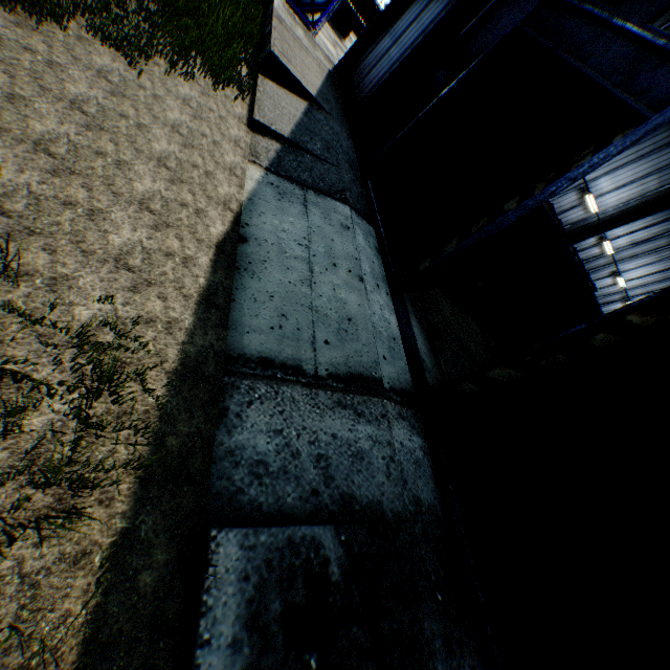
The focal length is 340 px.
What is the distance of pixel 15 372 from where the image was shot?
2.23 meters

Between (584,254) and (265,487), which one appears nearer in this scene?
(265,487)

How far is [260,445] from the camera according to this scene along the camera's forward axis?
3.49 metres

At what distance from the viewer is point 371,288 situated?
6.11 metres

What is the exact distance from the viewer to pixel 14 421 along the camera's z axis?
2316 millimetres

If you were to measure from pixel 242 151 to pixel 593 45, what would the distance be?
6.36m

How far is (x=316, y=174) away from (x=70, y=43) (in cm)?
431

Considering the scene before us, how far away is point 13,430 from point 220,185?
4392mm

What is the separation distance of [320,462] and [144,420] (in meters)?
1.82

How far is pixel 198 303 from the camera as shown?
3.96 metres

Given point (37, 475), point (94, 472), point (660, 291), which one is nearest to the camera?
point (37, 475)

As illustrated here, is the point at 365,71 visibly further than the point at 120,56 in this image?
Yes

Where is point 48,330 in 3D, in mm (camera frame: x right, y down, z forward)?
(-2325, -38, 2721)

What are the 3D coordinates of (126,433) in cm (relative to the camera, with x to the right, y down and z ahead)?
(-173, 82, 278)

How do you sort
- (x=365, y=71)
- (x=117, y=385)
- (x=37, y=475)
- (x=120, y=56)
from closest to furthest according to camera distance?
1. (x=37, y=475)
2. (x=117, y=385)
3. (x=120, y=56)
4. (x=365, y=71)

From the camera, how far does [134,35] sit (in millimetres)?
5262

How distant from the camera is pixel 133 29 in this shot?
5.25m

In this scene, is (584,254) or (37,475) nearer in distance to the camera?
(37,475)

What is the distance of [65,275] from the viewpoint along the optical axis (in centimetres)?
301

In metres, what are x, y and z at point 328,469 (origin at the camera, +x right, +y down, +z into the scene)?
(-0.08, 1.49, 3.70)

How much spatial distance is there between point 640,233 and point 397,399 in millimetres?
25263

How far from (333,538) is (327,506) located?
12.3 inches

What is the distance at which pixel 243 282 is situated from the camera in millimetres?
4641
